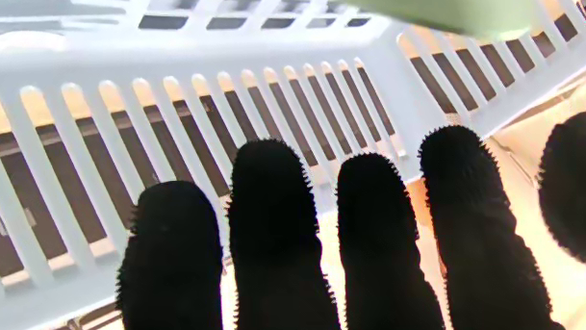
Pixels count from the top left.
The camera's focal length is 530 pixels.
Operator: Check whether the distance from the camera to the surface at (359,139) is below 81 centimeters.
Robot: Yes.
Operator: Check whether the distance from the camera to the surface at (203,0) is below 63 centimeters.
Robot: Yes.
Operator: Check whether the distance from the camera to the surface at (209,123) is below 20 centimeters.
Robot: No.
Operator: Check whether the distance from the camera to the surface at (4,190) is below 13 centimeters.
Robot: No.
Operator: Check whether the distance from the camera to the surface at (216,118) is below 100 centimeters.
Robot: Yes.
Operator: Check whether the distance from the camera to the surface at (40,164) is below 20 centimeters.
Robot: No.
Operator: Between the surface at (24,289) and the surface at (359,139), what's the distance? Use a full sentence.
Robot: As the crow flies, the surface at (24,289) to the surface at (359,139) is 27.2 centimeters.
